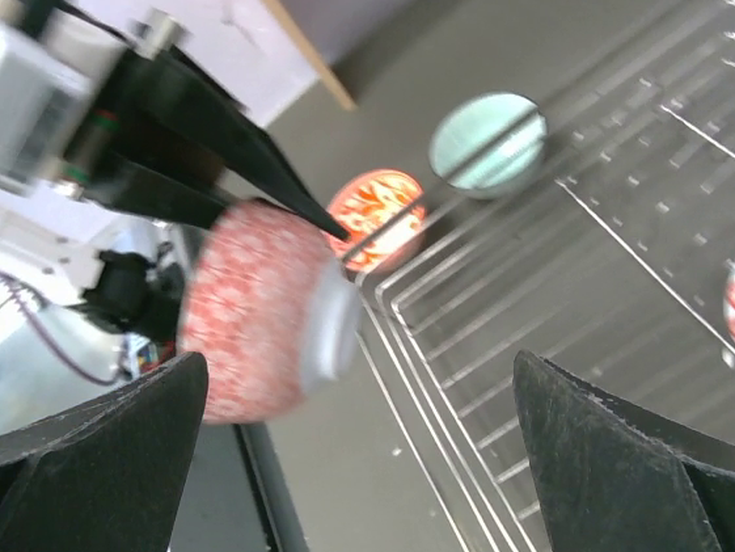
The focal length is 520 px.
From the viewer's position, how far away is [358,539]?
44.3 cm

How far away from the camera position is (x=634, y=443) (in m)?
0.081

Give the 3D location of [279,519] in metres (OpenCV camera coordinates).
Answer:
(-0.086, 0.240, 0.496)

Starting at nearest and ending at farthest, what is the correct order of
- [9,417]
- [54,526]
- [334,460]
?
[54,526] → [334,460] → [9,417]

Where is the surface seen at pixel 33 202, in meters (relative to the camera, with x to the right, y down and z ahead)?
(-0.534, -0.117, 0.821)

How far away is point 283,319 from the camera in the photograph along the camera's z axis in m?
0.217

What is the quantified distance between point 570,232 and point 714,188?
118 millimetres

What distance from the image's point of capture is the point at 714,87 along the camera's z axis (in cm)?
46.2

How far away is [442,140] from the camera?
0.529 m

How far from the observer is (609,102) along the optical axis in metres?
0.510

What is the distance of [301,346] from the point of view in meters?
0.223

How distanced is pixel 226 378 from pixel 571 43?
1.779ft

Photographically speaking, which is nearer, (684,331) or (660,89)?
(684,331)

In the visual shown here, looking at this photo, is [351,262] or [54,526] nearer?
[54,526]

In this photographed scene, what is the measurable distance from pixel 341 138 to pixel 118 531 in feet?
2.099

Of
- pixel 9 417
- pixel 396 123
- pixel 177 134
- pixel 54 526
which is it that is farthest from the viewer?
pixel 9 417

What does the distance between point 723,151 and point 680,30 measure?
0.511 ft

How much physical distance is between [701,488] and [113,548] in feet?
0.327

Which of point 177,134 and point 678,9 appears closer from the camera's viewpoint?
point 177,134

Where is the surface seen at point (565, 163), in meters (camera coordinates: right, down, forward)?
(0.195, -0.111, 0.505)

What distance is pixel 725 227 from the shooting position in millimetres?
406

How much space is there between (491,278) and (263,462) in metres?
0.301

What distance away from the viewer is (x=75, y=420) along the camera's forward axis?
0.095 meters
